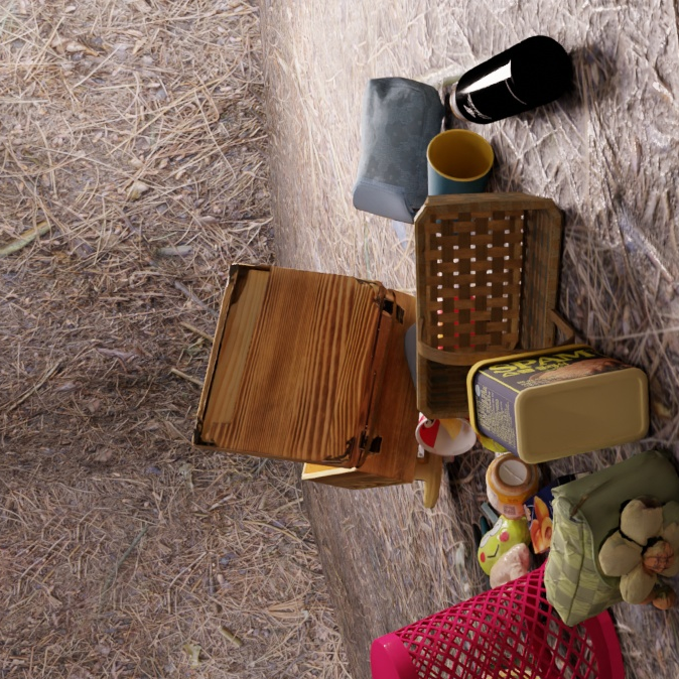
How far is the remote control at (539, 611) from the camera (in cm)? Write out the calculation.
Edge pixels: (523, 577), (545, 647)
Actual size across the view ~ 9.3 cm
Size in pixels = sqrt((545 - 523)**2 + (647 - 577)**2) = 73 px
Focal length ~ 920 px
Depth = focal length * actual size / size in pixels = 920 * 9.3 / 73 = 117.2 cm
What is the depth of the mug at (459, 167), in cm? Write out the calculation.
Edge pixels: (426, 161), (494, 161)
Actual size across the view ~ 8.2 cm
Size in pixels = 494 - 426 = 68 px
Depth = focal length * actual size / size in pixels = 920 * 8.2 / 68 = 110.9 cm
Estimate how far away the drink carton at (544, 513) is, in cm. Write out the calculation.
Edge pixels: (576, 473), (534, 554)
Actual size across the view ~ 9.8 cm
Size in pixels = sqrt((576 - 534)**2 + (554 - 473)**2) = 91 px
Depth = focal length * actual size / size in pixels = 920 * 9.8 / 91 = 99.1 cm
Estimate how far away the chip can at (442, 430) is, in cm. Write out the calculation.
Edge pixels: (408, 332), (473, 447)
Actual size across the view ~ 16.1 cm
Size in pixels = sqrt((473 - 408)**2 + (447 - 332)**2) = 132 px
Depth = focal length * actual size / size in pixels = 920 * 16.1 / 132 = 112.2 cm
